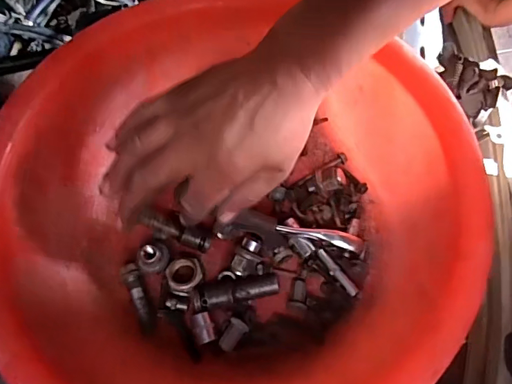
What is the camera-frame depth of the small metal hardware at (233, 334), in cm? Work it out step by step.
Edges: (242, 321), (220, 348)
Actual size across the view ≈ 3.0 cm
Size in the image = √((242 − 220)² + (348 − 321)²) = 35 px
Focal length ≈ 430 px
Depth = focal length × actual size / size in the image = 430 × 3.0 / 35 = 36.9 cm
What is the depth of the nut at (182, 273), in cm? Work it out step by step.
Edges: (164, 274), (203, 274)
Actual size across the view ≈ 3.5 cm
Size in the image = 203 − 164 = 39 px
Depth = focal length × actual size / size in the image = 430 × 3.5 / 39 = 38.6 cm
